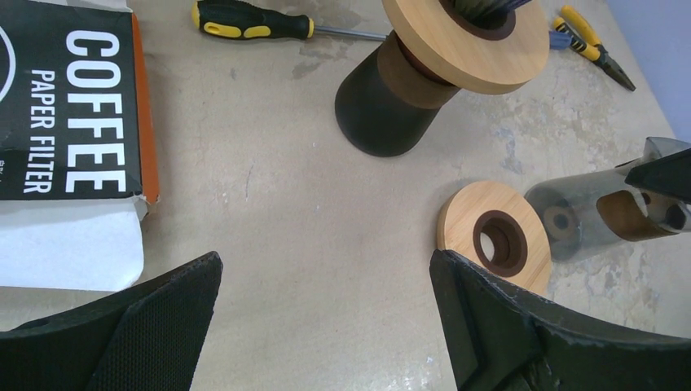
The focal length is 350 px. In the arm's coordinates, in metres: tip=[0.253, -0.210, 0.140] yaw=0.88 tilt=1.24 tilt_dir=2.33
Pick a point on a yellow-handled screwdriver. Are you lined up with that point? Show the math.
Yellow-handled screwdriver: at (231, 19)
Going straight down, the gripper lands at: (281, 290)
Offset right in the picture ≈ -0.062 m
Offset up in the picture ≈ 0.210 m
Picture right, in the arm's axes = (cos(yaw), sin(yaw)) = (cos(0.88), sin(0.88)) = (0.637, 0.771)
Picture up, in the arm's axes = (-sin(yaw), cos(yaw)) = (-0.771, 0.637)
Move = offset right · picture right + offset up · picture up = -0.062 · (0.637, 0.771) + 0.210 · (-0.771, 0.637) = (-0.201, 0.086) m
Target = tip + move = (0.253, -0.210) + (-0.201, 0.086) = (0.052, -0.124) m
Length of the move = √((-0.201)² + 0.086²) = 0.219 m
Lined up (within 0.02 m)? 0.219 ≥ 0.02, so no
